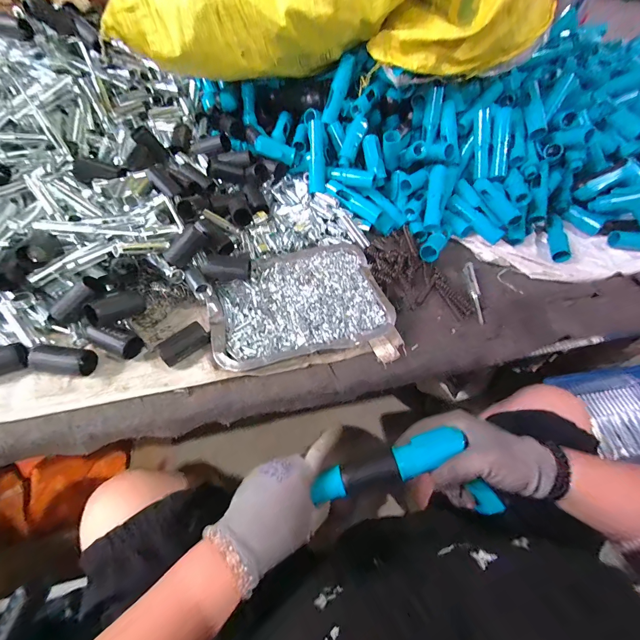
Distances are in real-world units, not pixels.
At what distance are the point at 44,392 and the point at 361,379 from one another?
39.1 cm

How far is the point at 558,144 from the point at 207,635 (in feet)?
2.916

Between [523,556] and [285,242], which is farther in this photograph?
[285,242]

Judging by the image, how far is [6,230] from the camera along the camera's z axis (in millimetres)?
443

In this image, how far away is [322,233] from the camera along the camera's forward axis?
57.9 cm

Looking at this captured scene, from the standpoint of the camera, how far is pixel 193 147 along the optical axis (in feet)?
2.140

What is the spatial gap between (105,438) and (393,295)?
1.422 ft

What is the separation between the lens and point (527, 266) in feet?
1.896

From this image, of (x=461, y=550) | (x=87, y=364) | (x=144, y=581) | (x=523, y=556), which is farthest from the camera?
(x=87, y=364)

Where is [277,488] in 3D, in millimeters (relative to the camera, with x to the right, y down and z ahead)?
(-41, 165, 308)

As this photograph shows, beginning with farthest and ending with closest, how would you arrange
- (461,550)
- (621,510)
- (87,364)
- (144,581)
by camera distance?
1. (87,364)
2. (144,581)
3. (621,510)
4. (461,550)

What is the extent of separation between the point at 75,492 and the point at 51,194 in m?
0.559

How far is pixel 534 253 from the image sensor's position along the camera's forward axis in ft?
1.961

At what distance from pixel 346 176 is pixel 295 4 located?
0.263 m

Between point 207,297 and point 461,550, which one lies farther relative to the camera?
point 207,297

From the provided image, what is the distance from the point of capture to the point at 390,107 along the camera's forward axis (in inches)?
25.80

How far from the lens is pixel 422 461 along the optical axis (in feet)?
1.083

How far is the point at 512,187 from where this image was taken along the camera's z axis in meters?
0.609

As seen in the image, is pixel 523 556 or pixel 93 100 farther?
pixel 93 100

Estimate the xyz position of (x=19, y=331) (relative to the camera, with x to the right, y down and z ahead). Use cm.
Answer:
(-39.1, 1.4, 40.9)

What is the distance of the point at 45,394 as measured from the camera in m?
0.379

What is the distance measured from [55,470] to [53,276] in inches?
16.68

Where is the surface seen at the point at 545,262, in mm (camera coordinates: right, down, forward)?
(417, -107, 583)
